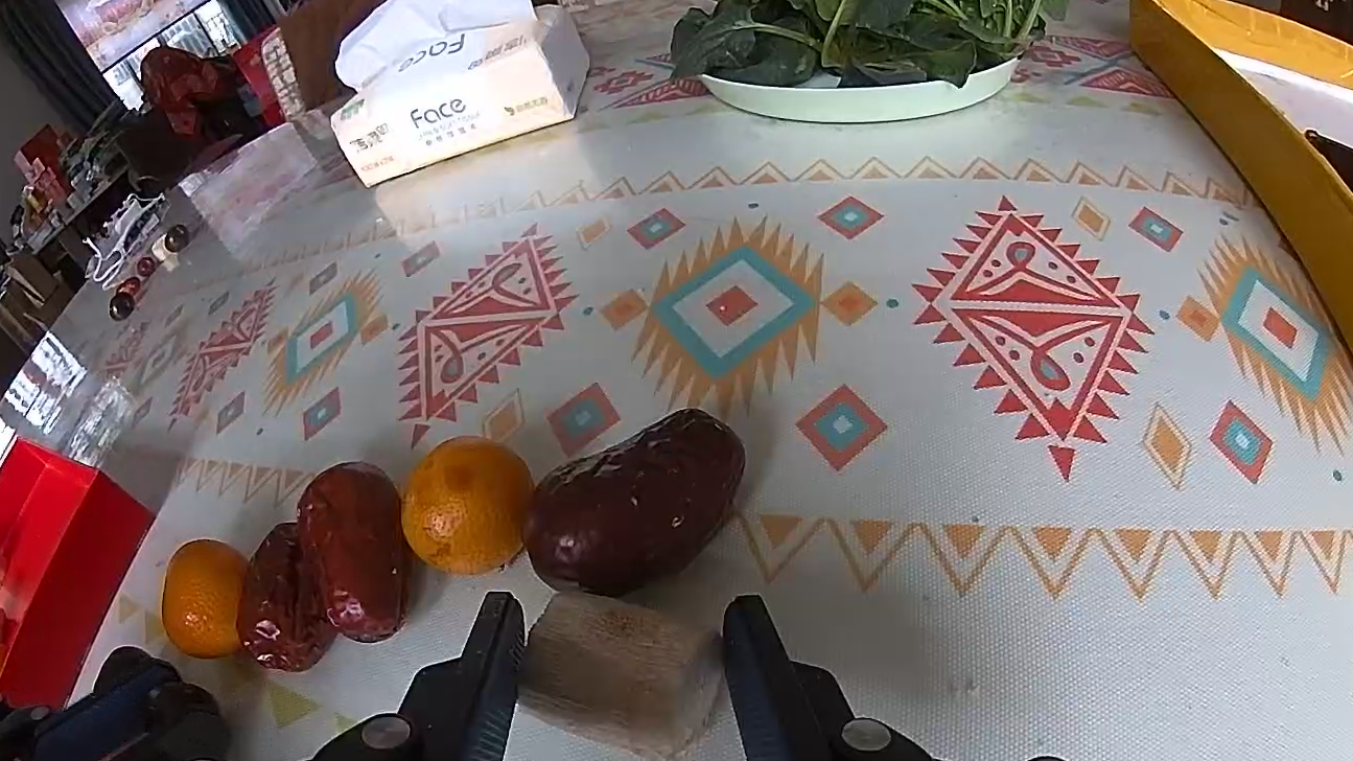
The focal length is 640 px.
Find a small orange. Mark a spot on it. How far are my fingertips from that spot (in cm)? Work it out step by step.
Where the fingertips would meet: pixel (623, 621), depth ≈ 12.9 cm
Small orange: pixel (468, 489), depth ≈ 13.9 cm
Ahead = object depth − fingertip depth = 13.9 − 12.9 = 1.0 cm
Right of the fingertips ≈ -3.4 cm
Down from the fingertips ≈ -2.7 cm
Total distance = √(ahead² + right² + down²) = √(1.0² + (-3.4)² + (-2.7)²) = 4.5 cm
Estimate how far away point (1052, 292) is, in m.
0.152
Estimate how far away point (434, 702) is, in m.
0.085
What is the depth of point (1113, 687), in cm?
9.2
